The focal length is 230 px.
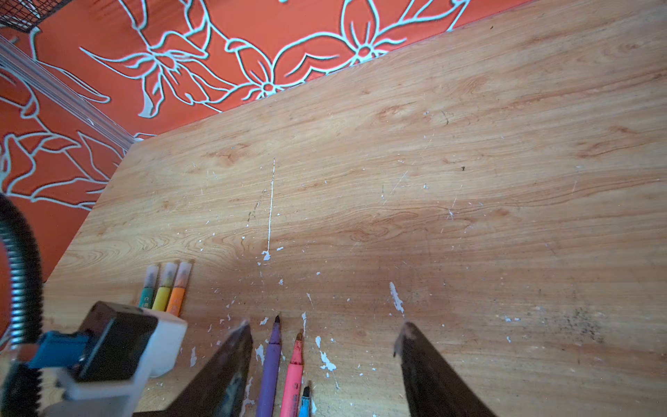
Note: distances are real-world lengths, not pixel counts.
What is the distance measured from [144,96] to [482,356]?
2.679ft

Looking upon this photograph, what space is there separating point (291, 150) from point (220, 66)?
292 millimetres

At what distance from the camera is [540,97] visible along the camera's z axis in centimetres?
28.2

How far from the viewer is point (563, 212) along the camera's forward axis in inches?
8.55

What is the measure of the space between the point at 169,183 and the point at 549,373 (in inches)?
24.87

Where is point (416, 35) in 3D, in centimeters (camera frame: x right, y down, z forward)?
(17.3, -29.8, 44.7)

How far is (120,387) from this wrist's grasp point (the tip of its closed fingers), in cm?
11.9

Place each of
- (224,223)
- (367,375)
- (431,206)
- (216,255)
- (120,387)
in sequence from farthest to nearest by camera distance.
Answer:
(224,223) > (216,255) > (431,206) > (367,375) > (120,387)

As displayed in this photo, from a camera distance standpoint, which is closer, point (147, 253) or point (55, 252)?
point (147, 253)

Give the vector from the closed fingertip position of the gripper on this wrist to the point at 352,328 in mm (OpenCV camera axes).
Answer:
(28, 70, 141)

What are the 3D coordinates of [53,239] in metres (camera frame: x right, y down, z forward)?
(-0.647, 0.084, 0.554)

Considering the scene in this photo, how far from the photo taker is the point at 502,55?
33.7 centimetres

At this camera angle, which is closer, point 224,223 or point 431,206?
point 431,206

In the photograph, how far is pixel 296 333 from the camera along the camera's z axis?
10.03 inches

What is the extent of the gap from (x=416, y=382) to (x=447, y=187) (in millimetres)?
233

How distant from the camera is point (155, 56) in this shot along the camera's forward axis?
521mm

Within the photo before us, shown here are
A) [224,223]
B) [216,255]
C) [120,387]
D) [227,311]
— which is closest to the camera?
[120,387]

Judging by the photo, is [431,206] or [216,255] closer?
[431,206]

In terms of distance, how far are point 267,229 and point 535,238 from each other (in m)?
0.31

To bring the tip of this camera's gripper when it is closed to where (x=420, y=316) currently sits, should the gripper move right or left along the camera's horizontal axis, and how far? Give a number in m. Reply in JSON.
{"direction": "right", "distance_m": 0.090}

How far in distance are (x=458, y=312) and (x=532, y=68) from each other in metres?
0.31

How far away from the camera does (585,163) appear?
23.0 cm

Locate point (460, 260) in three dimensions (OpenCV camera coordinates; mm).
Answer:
(133, 54, 230)

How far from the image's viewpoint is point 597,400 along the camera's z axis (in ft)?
0.52

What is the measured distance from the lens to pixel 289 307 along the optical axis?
0.27 m

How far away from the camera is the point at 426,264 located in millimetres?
240

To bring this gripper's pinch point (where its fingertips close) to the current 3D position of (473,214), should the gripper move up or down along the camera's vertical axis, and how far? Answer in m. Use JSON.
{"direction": "up", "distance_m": 0.038}
